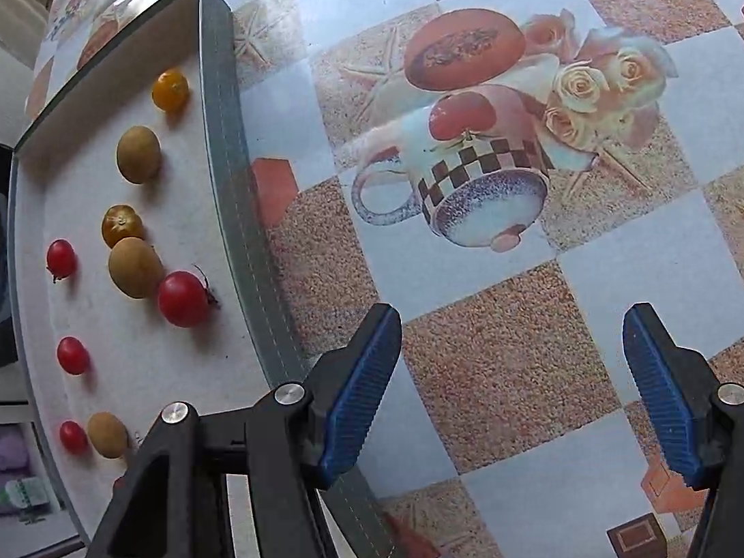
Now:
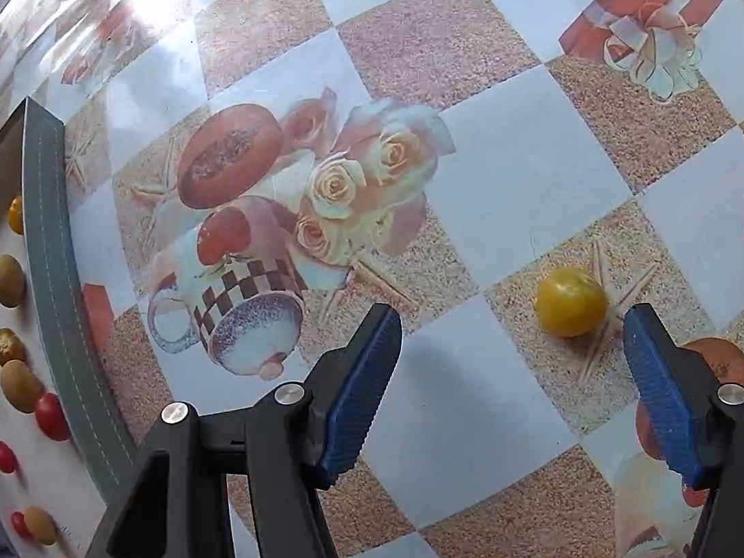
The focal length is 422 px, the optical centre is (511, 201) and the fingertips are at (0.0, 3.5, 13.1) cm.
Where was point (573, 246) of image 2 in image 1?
out of view
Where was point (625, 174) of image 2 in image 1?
out of view
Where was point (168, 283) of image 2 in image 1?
[386, 156]
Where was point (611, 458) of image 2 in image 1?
out of view
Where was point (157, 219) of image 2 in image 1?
[375, 97]
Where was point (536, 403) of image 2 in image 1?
[733, 284]
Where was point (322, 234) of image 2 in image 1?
[570, 123]
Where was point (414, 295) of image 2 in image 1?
[649, 182]
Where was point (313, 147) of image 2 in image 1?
[557, 53]
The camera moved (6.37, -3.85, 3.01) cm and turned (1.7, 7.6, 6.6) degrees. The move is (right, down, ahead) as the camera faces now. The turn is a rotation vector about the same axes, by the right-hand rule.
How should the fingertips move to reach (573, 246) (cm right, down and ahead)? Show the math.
Match in image 1: out of view, so can't triangulate
Estimated depth ~ 14.5 cm
Right of the camera = (x - centre x) * depth / focal length = (573 - 511) * 14.5 / 422 = 2.1 cm
Down from the camera = (y - centre y) * depth / focal length = (246 - 201) * 14.5 / 422 = 1.5 cm
From the fingertips = (right, down, depth) - fingertips = (2.1, 1.5, 14.5) - (0.0, 3.5, 13.1) = (2.1, -2.0, 1.4) cm
Between the fingers? no
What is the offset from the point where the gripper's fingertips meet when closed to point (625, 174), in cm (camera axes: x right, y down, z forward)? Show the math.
Match in image 1: out of view, so can't triangulate
Estimated depth ~ 15.4 cm
Right of the camera = (x - centre x) * depth / focal length = (625 - 511) * 15.4 / 422 = 4.2 cm
Down from the camera = (y - centre y) * depth / focal length = (174 - 201) * 15.4 / 422 = -1.0 cm
From the fingertips = (right, down, depth) - fingertips = (4.2, -1.0, 15.4) - (0.0, 3.5, 13.1) = (4.2, -4.5, 2.3) cm
Between the fingers? no
